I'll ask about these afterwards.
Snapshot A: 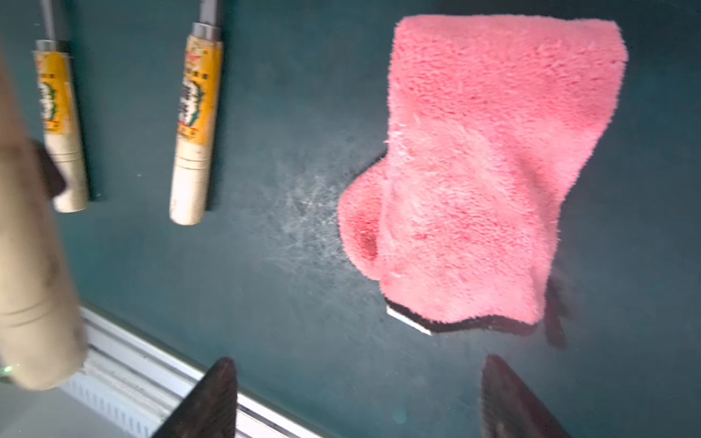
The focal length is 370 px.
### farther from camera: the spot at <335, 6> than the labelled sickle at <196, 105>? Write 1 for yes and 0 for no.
0

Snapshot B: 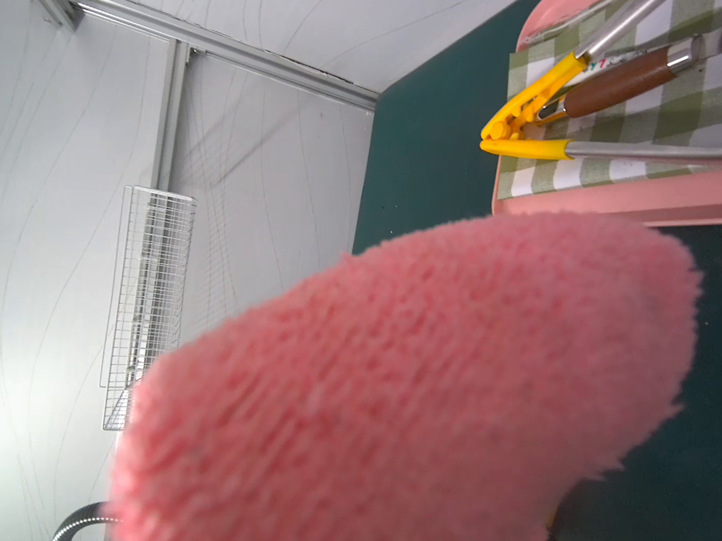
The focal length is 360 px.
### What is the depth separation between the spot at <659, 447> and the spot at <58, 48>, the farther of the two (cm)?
31.7

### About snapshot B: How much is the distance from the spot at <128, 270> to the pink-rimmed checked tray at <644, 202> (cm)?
72.8

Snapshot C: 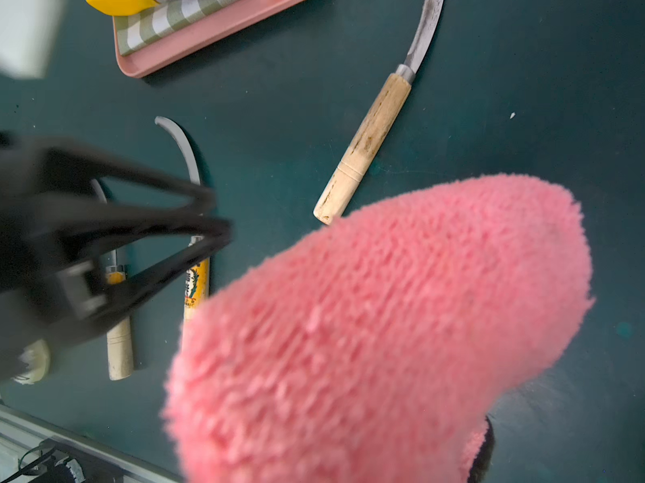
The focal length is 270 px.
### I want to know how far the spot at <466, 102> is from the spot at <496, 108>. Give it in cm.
2.3

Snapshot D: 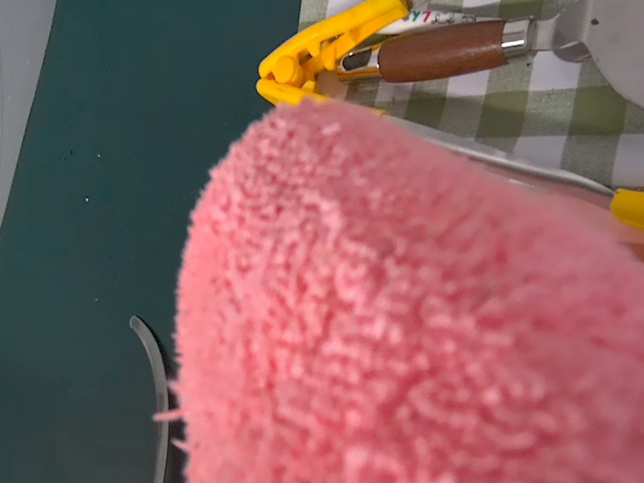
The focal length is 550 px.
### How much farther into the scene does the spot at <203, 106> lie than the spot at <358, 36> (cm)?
12.3

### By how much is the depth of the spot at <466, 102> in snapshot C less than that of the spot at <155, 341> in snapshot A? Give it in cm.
16.8

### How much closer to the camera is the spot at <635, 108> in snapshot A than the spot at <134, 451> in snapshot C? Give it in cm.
24.3

